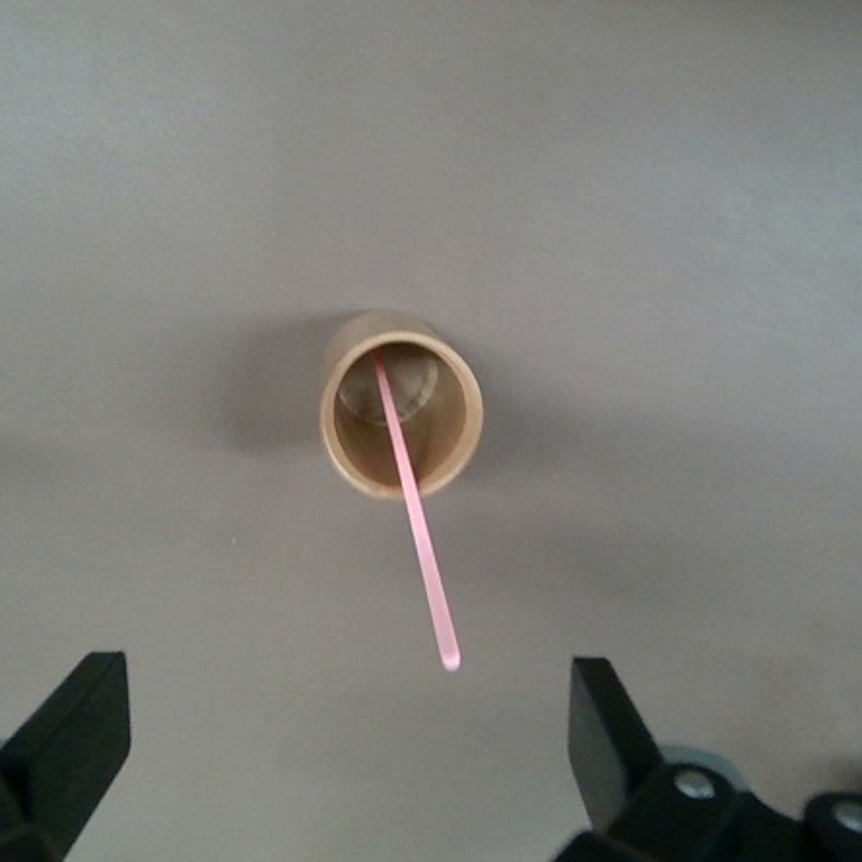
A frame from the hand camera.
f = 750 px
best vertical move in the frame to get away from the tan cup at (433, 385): down
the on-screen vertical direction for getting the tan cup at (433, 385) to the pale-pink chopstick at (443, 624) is down
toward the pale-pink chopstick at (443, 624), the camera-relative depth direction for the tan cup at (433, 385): closer
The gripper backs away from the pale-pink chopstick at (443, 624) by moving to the left.
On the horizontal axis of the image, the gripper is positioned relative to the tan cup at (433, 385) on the left.
